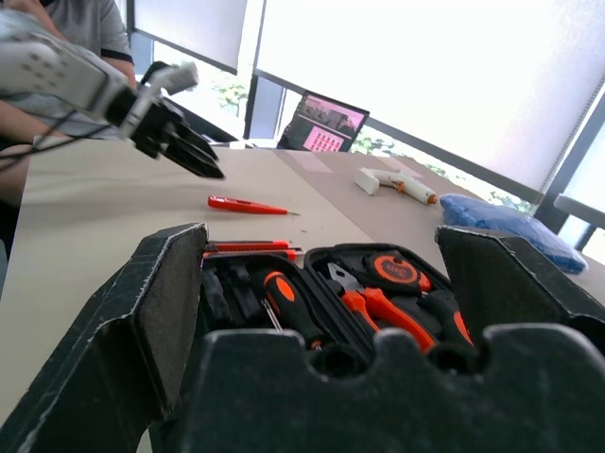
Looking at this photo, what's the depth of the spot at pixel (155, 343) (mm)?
about 63mm
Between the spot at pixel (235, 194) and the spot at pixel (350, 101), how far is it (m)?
about 0.772m
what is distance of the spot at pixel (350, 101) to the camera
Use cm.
about 117.8cm
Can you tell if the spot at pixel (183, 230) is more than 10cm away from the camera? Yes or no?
no
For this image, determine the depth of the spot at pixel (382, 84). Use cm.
about 107.6cm
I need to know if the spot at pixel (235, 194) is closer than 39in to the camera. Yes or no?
yes
